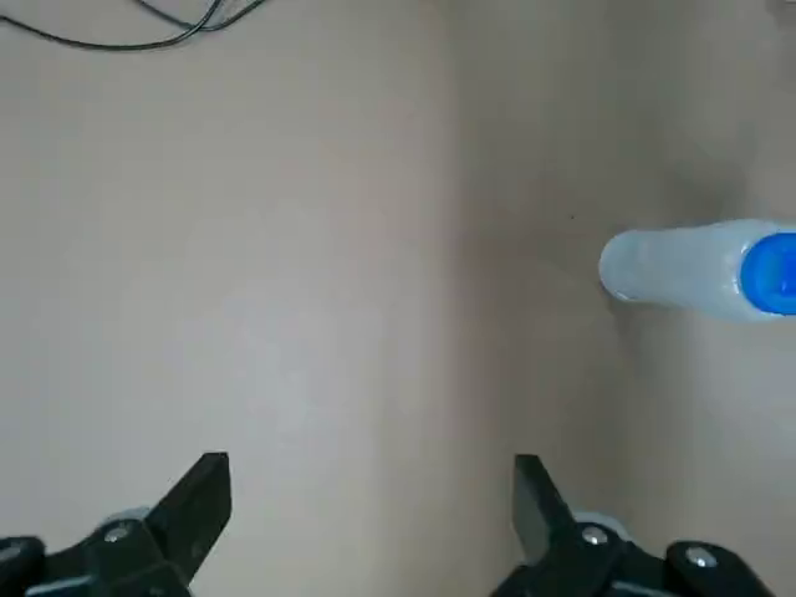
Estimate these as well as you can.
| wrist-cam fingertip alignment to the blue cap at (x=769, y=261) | 27.4 cm right, then 5.7 cm up |
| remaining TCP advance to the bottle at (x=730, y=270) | 22.9 cm |
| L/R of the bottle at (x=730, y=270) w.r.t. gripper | right |
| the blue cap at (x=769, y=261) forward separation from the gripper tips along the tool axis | 20.7 cm |
